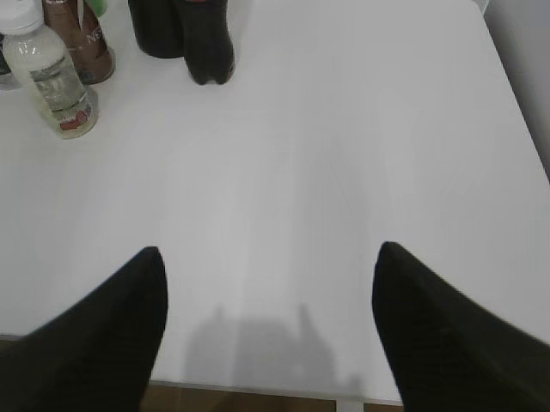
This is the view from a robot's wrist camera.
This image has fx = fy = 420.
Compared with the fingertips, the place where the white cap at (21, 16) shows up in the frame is higher.
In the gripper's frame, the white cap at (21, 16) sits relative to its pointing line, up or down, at 2.3in up.
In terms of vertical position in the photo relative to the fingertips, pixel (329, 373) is further down.
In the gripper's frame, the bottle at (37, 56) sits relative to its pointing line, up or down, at 1.0in up.
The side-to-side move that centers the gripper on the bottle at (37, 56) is 7.9in to the left.
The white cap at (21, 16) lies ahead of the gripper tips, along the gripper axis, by 11.0in.
